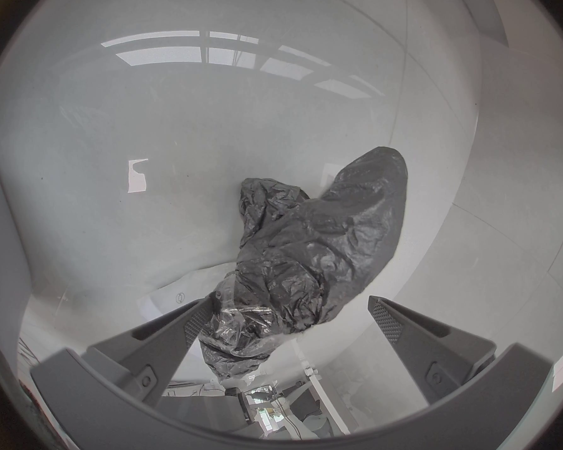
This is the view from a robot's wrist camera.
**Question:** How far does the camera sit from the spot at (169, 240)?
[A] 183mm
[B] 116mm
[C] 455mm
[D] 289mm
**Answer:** B

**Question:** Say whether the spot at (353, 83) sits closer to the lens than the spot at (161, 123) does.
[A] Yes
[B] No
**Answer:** B

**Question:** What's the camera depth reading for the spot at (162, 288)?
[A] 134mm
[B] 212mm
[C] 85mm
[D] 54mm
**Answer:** A

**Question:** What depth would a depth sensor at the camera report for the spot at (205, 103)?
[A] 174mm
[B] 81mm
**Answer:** B

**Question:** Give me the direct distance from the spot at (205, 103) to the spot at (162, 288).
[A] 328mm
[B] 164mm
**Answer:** B

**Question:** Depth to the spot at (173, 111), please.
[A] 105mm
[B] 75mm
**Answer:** B

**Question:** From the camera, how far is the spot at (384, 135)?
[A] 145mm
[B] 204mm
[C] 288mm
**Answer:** A

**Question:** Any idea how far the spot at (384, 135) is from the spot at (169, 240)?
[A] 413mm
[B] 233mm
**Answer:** B

